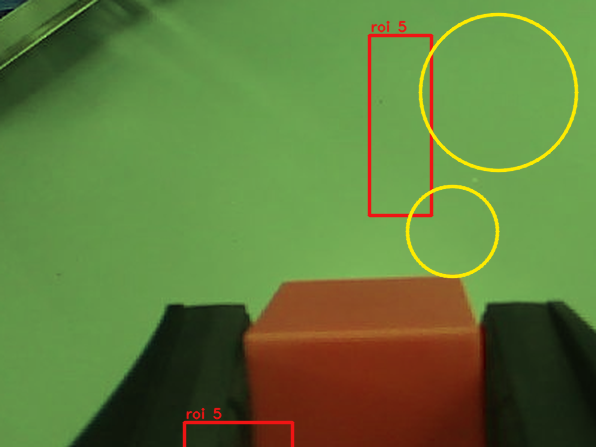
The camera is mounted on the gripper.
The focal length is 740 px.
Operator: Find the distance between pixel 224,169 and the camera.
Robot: Close to 1.186 metres.
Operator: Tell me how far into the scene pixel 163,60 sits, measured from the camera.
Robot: The depth is 1.494 metres.
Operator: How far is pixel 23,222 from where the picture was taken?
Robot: Somewhere near 1.336 metres.
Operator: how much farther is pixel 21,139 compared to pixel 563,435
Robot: Estimated 1.399 metres.
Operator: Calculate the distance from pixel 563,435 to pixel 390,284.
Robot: It comes to 0.048 metres.
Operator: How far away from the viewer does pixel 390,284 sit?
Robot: Close to 0.129 metres.
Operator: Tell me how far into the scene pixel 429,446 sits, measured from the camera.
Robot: Around 0.110 metres.
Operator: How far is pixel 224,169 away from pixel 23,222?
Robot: About 0.394 metres.
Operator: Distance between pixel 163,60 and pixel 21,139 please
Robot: About 0.309 metres.
